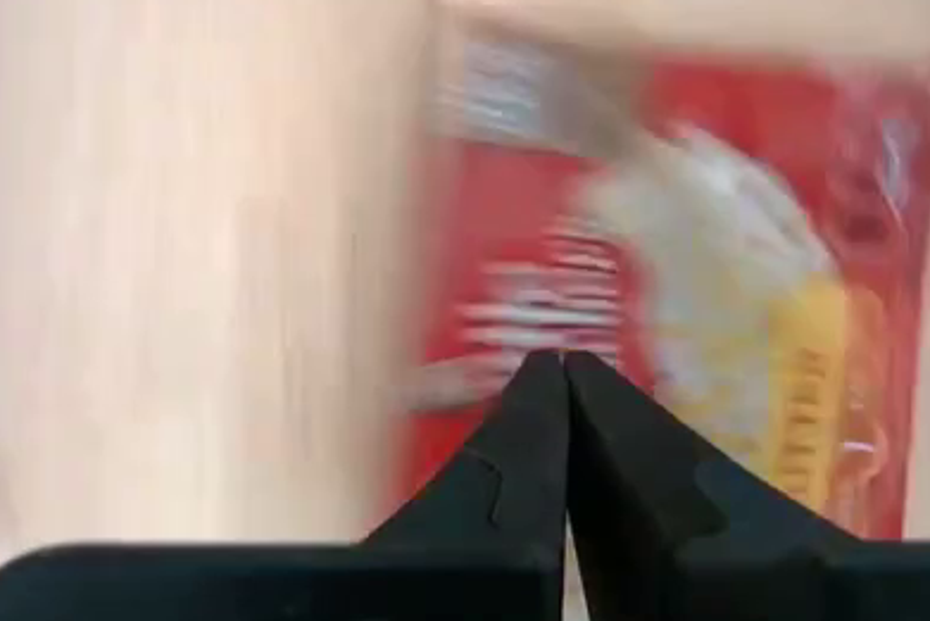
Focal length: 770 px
The popcorn bag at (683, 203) is located 0.07 meters from the end effector's fingertips.
